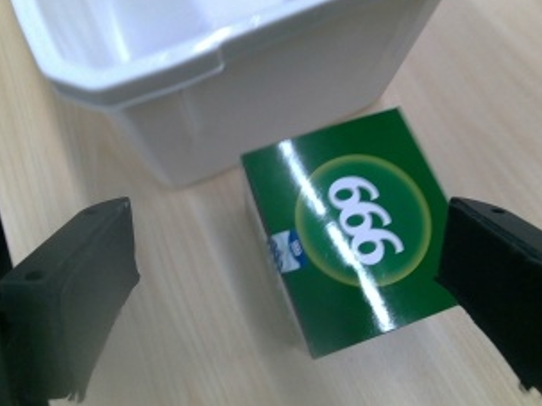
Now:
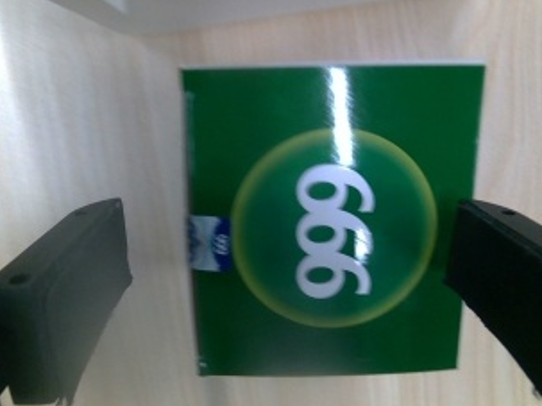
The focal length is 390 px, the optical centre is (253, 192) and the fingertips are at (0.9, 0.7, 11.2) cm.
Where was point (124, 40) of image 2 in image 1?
[177, 196]
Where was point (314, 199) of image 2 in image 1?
[341, 200]
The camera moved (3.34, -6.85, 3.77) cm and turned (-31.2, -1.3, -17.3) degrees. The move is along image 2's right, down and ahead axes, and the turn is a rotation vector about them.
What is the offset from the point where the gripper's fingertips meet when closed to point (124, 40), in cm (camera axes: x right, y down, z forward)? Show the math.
In image 1: (177, 196)
Lens distortion: small
With the camera's turn undone = (177, 196) rotated by (31.2, 1.3, 17.3) degrees = (213, -62)
Parallax in y = -62 − 40 = -102 px
Pixels from centre = -62 − 192 = -254 px
Depth = (focal length × move down − pixels from centre × move ahead) ÷ parallax = (390 × (-6.85) − (-254) × 3.77) ÷ (-102) = (-2671.5 − (-957.58)) ÷ (-102) = -1713.92 ÷ (-102) = 16.8 cm
Right of the camera = (x − centre x) × depth ÷ focal length = (124 − 253) × 16.8 ÷ 390 = -5.6 cm
Down from the camera = (y − centre y) × depth ÷ focal length = (40 − 192) × 16.8 ÷ 390 = -6.5 cm
Offset = (right, down, depth) − fingertips = (-5.6, -6.5, 16.8) − (0.9, 0.7, 11.2) = (-6.5, -7.2, 5.6) cm
Is that point where the fingertips would close? no
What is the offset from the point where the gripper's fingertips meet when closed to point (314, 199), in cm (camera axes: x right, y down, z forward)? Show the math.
In image 1: (341, 200)
Lens distortion: small
With the camera's turn undone = (341, 200) rotated by (31.2, 1.3, 17.3) degrees = (391, 4)
Parallax in y = 4 − 199 = -195 px
Pixels from centre = 4 − 192 = -188 px
Depth = (focal length × move down − pixels from centre × move ahead) ÷ parallax = (390 × (-6.85) − (-188) × 3.77) ÷ (-195) = (-2671.5 − (-708.76)) ÷ (-195) = -1962.74 ÷ (-195) = 10.1 cm
Right of the camera = (x − centre x) × depth ÷ focal length = (314 − 253) × 10.1 ÷ 390 = 1.6 cm
Down from the camera = (y − centre y) × depth ÷ focal length = (199 − 192) × 10.1 ÷ 390 = 0.2 cm
Offset = (right, down, depth) − fingertips = (1.6, 0.2, 10.1) − (0.9, 0.7, 11.2) = (0.7, -0.5, -1.1) cm
Is that point where the fingertips would close? yes
